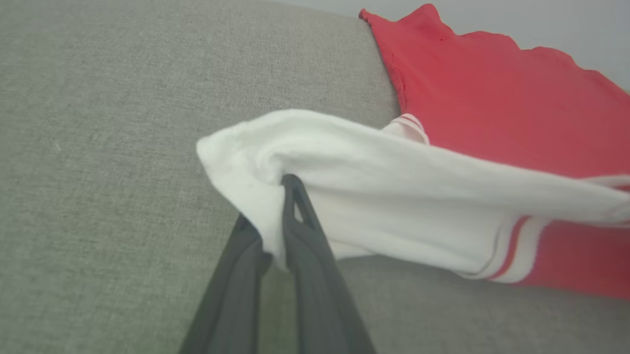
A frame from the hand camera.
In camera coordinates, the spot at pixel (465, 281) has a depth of 6 in.
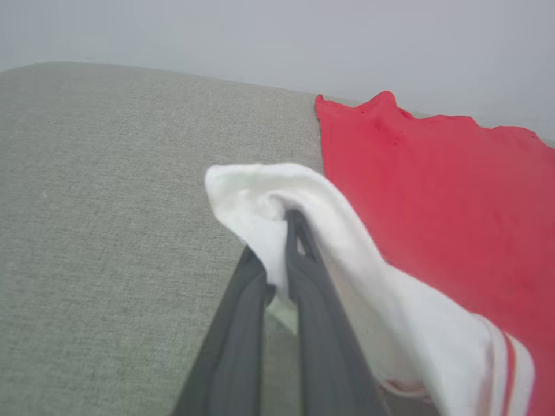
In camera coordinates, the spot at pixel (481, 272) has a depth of 8 in.
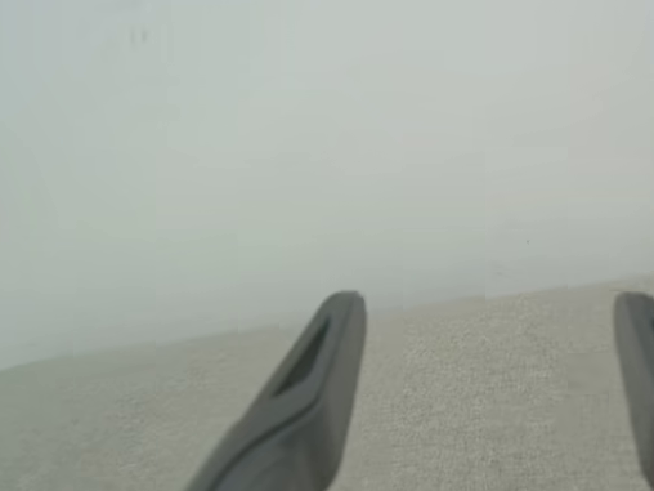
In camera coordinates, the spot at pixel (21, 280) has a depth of 35 in.
